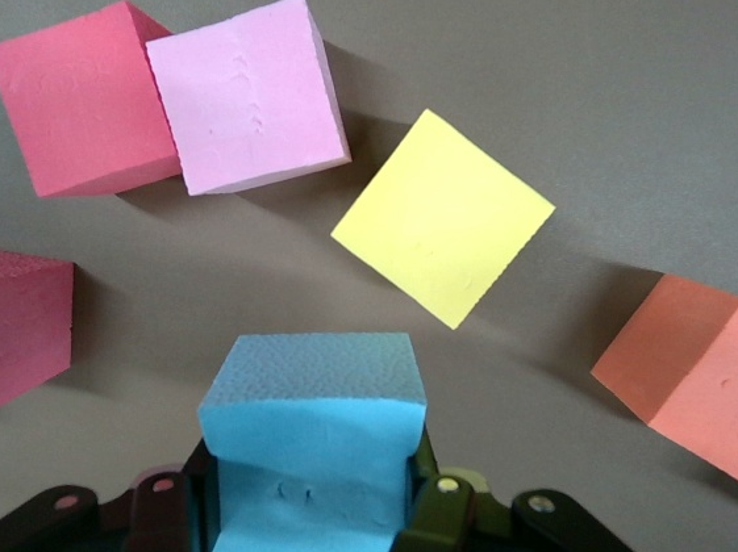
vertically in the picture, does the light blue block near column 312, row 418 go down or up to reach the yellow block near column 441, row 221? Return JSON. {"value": "up"}
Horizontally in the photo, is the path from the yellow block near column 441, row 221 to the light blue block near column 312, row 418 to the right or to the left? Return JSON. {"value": "left"}
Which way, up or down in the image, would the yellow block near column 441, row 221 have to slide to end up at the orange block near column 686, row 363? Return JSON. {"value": "down"}
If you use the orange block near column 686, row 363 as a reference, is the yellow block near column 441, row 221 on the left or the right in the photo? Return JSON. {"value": "left"}
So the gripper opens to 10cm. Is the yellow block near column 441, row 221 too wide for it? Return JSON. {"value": false}
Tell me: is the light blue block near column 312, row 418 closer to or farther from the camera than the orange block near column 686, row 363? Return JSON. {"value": "closer"}
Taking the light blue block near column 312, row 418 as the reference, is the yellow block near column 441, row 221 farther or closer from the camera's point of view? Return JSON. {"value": "farther"}
